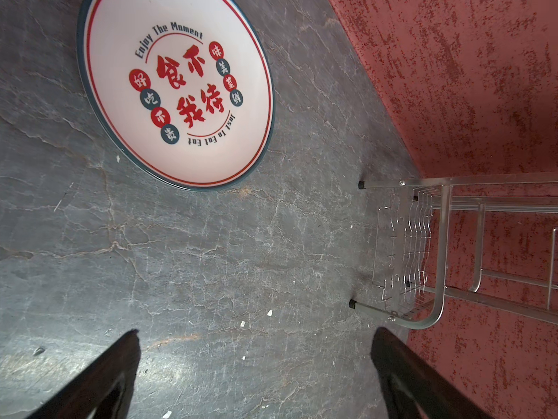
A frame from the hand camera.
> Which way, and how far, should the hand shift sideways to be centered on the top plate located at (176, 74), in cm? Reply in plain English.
Approximately 8.1 cm to the left.
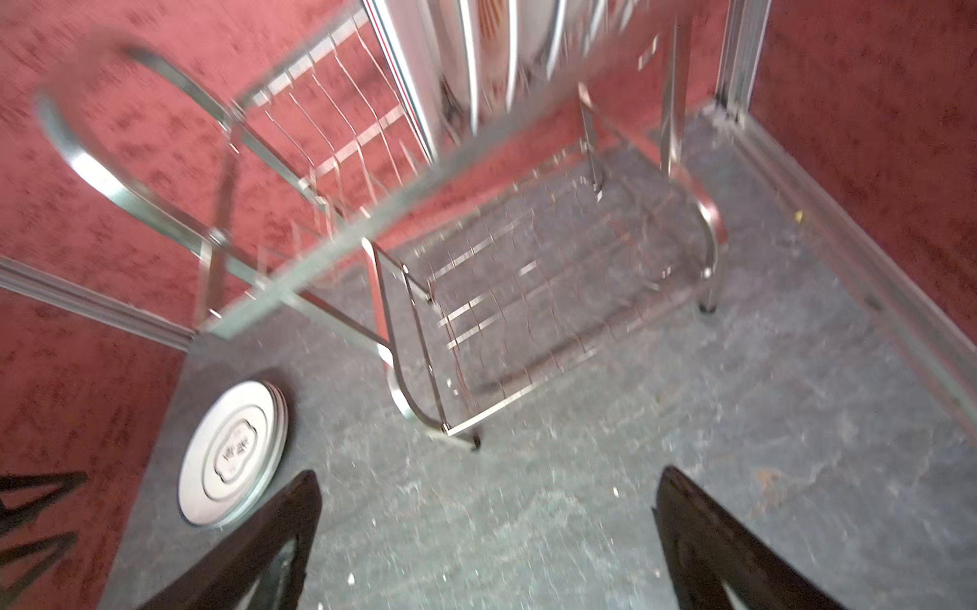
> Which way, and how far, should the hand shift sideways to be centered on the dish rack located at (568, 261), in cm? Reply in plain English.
Approximately 11.8 cm to the right.
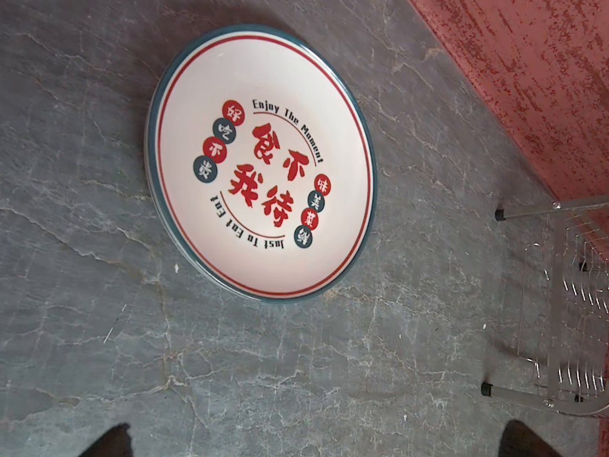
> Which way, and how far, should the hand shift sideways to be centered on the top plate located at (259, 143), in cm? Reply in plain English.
Approximately 4.6 cm to the left.
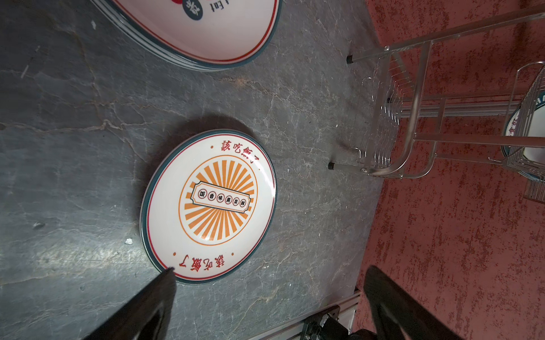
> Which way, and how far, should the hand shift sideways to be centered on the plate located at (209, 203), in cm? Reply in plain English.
Approximately 7.6 cm to the left.
